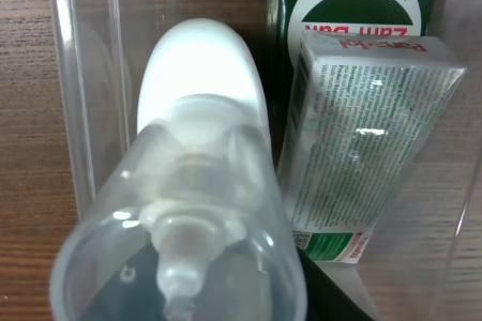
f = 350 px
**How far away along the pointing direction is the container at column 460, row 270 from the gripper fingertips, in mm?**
87 mm.

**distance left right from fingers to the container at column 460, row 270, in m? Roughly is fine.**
Right: 0.15 m.

